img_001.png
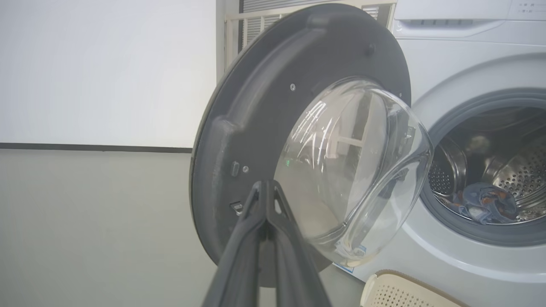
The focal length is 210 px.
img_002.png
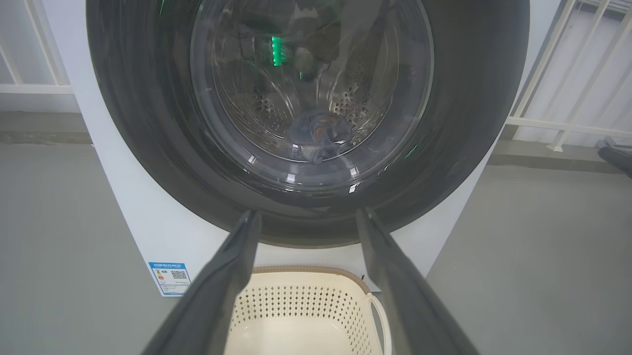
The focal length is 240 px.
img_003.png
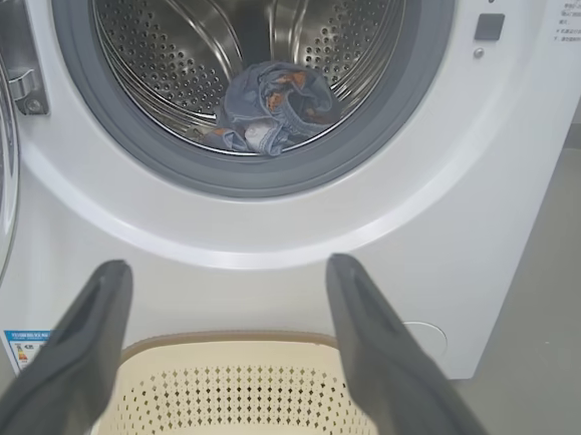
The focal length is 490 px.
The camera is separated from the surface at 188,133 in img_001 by 50 in.
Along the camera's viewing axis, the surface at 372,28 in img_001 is 10 in out.
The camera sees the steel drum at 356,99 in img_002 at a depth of 13 in.
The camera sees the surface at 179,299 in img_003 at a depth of 20 in.
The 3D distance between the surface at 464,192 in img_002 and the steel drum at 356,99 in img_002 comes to 10 in.
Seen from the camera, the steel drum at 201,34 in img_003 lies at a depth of 25 in.
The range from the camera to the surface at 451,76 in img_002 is 11 in.
